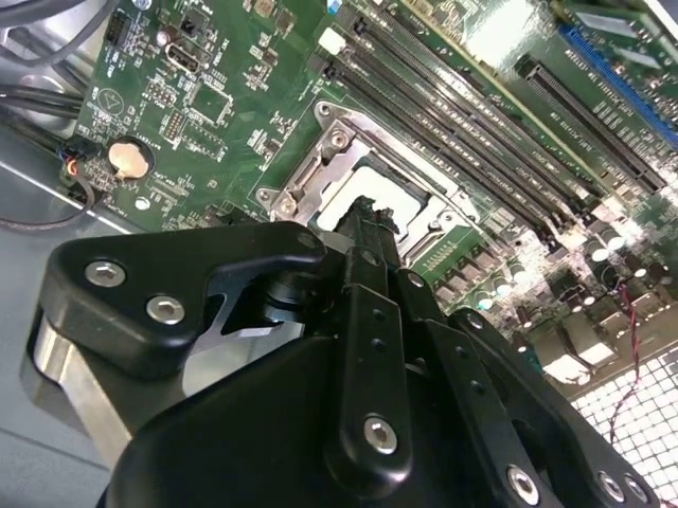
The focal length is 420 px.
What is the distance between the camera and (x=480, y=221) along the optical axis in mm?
222

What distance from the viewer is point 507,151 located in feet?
0.643

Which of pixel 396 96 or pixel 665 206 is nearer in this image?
pixel 396 96

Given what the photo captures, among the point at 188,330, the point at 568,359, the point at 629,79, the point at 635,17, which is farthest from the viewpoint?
the point at 568,359

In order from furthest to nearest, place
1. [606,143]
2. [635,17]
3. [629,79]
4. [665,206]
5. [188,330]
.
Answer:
[665,206]
[606,143]
[629,79]
[635,17]
[188,330]

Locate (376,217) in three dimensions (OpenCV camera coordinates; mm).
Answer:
(15, -13, 157)

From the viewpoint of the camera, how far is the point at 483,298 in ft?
0.796

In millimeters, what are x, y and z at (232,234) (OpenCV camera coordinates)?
(-24, -4, 98)

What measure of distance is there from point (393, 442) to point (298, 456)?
0.014 metres

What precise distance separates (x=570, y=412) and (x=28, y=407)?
0.176 m

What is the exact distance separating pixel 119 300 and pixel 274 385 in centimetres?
2.9

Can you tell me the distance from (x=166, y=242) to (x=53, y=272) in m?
0.022

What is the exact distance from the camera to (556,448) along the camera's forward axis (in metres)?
0.085

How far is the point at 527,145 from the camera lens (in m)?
0.195

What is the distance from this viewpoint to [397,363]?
80 mm

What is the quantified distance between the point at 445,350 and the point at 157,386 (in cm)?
5.7

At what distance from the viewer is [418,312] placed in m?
0.109

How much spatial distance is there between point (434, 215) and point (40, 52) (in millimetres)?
211

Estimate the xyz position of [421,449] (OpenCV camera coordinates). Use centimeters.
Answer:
(1.4, 3.4, 7.1)

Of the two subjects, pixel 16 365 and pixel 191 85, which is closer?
pixel 16 365

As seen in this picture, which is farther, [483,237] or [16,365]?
[483,237]

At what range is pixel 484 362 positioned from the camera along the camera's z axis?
10.6 centimetres

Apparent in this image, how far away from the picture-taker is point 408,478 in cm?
6.5
